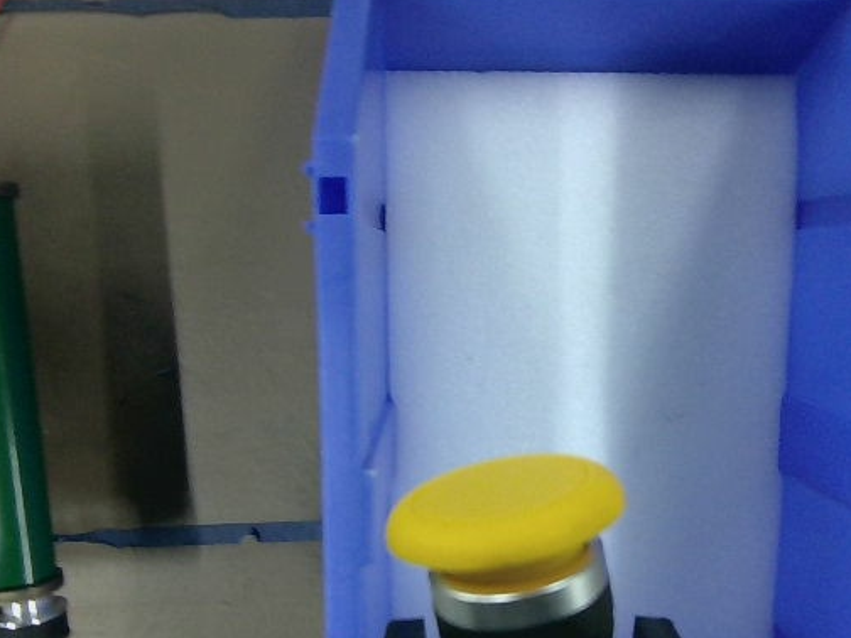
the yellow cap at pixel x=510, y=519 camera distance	5.0 in
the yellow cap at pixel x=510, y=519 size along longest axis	1.6 in
